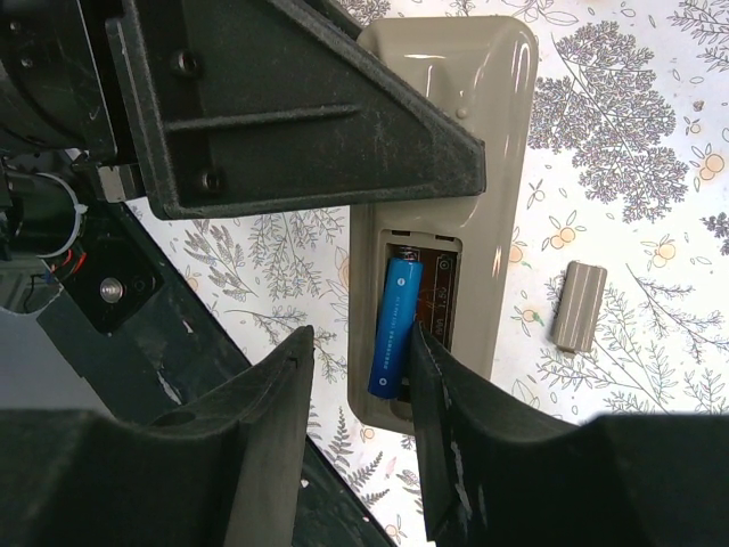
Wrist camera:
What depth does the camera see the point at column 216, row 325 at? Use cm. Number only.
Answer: 34.4
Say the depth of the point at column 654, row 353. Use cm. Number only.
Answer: 28.5
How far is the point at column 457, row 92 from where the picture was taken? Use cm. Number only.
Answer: 11.1
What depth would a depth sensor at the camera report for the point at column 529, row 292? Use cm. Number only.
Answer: 29.8
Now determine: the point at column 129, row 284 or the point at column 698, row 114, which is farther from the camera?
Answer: point at column 129, row 284
